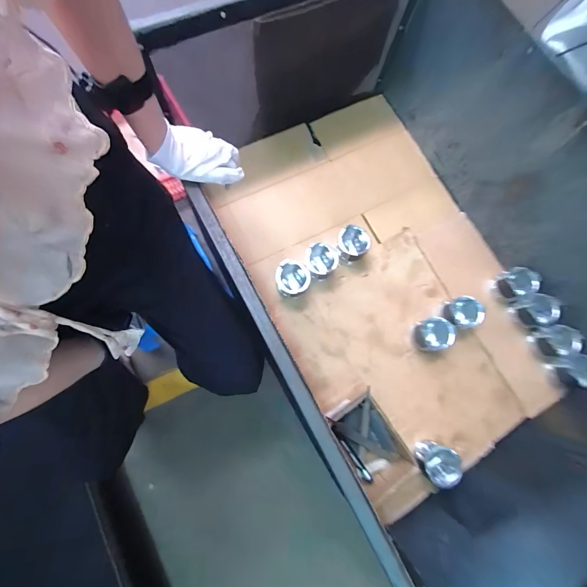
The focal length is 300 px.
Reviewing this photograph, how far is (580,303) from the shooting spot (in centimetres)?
70.1

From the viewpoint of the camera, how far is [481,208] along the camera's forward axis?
0.816 metres

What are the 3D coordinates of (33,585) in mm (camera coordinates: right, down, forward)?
(-462, 520, 526)

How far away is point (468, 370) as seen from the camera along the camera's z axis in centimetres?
77.7

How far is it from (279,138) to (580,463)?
3.917 feet

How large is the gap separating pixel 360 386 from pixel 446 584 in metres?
0.368

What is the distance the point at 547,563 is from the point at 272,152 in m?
1.046

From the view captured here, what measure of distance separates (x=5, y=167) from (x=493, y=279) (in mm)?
991

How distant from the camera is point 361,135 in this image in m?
0.914

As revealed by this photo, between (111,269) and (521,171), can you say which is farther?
(521,171)

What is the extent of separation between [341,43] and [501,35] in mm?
324

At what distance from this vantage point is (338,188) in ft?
2.871

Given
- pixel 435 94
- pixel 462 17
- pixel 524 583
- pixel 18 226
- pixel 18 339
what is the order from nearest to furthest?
pixel 18 226, pixel 18 339, pixel 524 583, pixel 462 17, pixel 435 94

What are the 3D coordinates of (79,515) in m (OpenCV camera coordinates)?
(-0.478, 0.496, 0.662)

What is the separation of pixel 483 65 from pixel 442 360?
2.282ft

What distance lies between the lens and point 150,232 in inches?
19.95

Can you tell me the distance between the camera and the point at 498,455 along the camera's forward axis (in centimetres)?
85.8

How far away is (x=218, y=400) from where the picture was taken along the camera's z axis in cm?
99.6

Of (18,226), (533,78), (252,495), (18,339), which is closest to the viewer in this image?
(18,226)

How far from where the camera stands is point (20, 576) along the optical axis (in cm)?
53.6

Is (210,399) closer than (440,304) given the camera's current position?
No

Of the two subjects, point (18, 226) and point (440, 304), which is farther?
point (440, 304)

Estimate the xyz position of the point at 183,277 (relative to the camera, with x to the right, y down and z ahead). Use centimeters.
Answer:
(-20.0, -3.0, 54.0)
